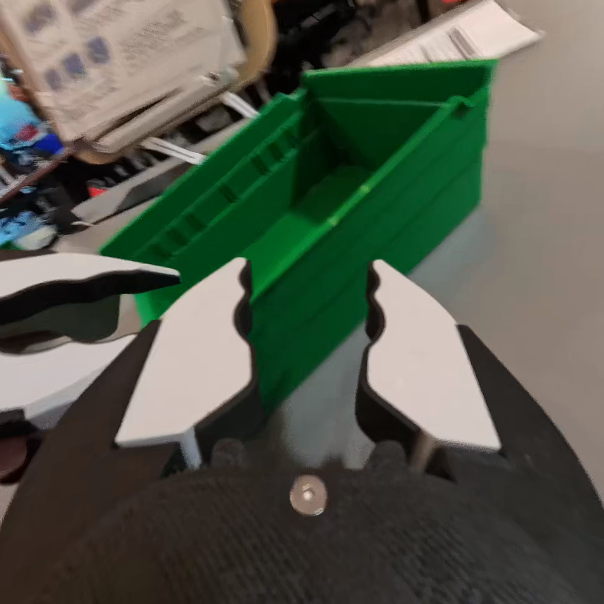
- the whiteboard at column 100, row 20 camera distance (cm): 32.6
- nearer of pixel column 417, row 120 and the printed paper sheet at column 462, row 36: pixel column 417, row 120
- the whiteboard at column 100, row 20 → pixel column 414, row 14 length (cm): 325.6
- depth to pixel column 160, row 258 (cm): 32.5
